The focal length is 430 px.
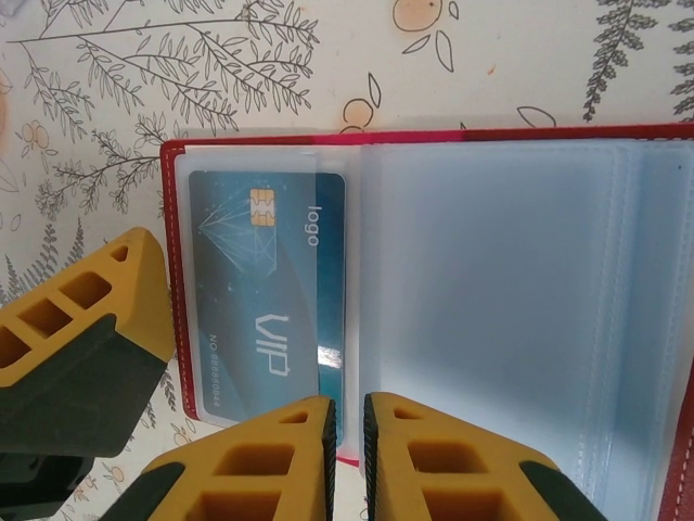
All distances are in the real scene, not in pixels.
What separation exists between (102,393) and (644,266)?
13.4 cm

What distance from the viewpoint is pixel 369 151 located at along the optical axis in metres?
0.112

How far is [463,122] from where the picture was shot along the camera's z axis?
4.21 inches

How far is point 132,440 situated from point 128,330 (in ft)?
0.376

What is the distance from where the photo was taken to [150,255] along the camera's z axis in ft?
0.432

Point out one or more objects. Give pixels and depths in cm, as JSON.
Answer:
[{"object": "gold chip", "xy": [261, 207], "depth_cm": 12.9}, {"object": "open card holder", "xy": [434, 135], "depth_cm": 11.0}, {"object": "teal card", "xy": [266, 299], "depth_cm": 13.5}]

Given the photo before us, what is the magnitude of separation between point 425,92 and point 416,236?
37 millimetres

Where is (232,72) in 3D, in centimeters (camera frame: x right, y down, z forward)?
(-3.7, -6.0, 13.5)

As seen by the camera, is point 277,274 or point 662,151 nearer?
point 662,151

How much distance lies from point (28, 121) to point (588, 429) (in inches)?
9.43

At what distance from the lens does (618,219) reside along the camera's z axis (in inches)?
3.52

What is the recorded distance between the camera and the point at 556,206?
9.4cm

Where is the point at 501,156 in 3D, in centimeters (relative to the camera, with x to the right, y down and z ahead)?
(3.5, -2.4, 9.8)

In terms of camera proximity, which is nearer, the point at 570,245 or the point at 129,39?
the point at 570,245

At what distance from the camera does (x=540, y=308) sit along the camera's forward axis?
0.099 meters

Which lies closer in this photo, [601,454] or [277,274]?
[601,454]

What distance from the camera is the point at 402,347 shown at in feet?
0.384

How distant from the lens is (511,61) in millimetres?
100
